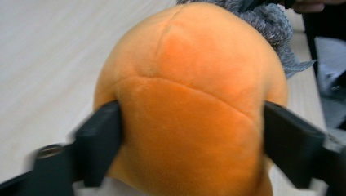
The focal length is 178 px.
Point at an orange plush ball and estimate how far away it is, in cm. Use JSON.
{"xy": [192, 93], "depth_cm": 7.1}
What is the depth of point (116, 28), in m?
0.249
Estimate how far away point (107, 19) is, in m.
0.261
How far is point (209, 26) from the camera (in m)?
0.077
